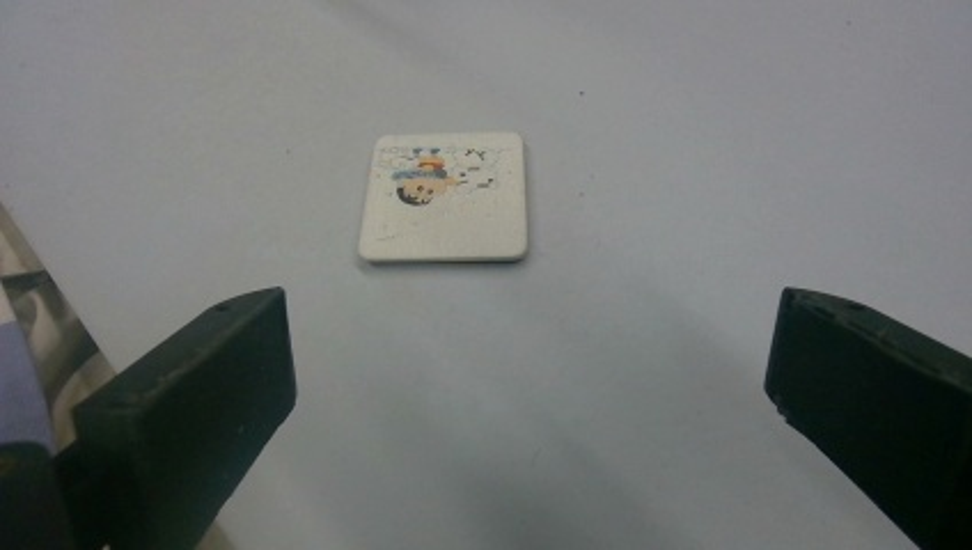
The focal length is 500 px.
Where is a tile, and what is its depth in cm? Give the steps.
Position in the image: (445, 198)
Opposite edges: (367, 195), (526, 195)
Size in pixels = 526 - 367 = 159 px
Actual size ~ 5.8 cm
Depth = focal length * actual size / size in pixels = 500 * 5.8 / 159 = 18.2 cm
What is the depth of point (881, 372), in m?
0.07
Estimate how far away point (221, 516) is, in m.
0.13
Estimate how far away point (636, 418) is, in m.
0.14
